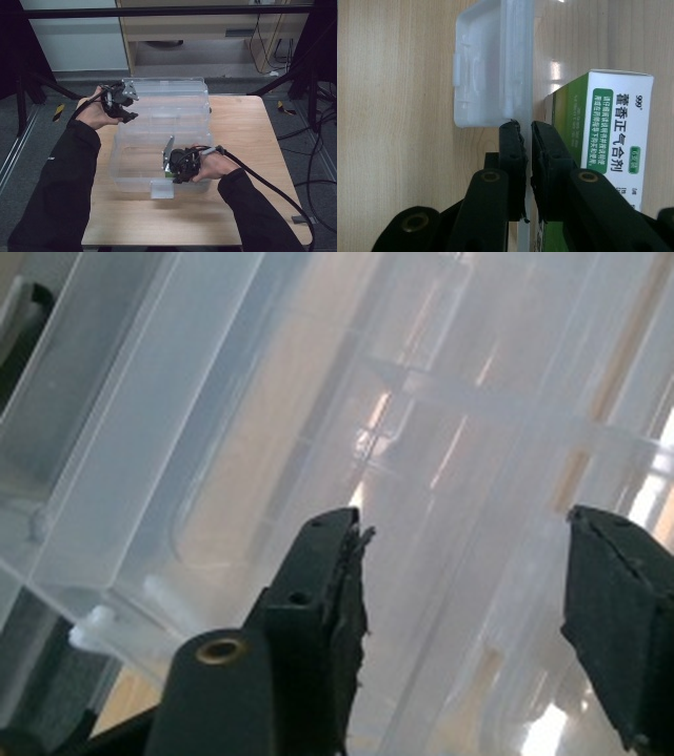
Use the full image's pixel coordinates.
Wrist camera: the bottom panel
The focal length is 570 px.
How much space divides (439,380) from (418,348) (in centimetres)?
2.7

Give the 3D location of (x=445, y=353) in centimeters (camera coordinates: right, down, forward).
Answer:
(6.4, -8.8, 33.3)

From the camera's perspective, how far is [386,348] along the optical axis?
35.6 cm

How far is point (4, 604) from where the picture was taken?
4.314ft

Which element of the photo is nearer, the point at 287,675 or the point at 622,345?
the point at 287,675

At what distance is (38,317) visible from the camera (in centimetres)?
163.2

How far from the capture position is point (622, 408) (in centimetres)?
27.5

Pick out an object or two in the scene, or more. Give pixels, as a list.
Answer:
- clear ribbed lid (585,363)

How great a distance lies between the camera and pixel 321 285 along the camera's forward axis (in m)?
0.396

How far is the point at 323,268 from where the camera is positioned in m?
0.398

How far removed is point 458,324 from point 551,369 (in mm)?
65

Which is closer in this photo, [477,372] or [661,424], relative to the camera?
[661,424]

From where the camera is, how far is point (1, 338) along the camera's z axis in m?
1.584

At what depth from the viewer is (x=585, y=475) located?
0.275m

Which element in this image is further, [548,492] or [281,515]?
[281,515]

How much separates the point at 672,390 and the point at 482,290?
4.85 inches

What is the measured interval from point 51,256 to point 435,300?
64.78 inches

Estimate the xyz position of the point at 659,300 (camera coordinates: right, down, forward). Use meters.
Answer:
(0.165, -0.105, 0.278)
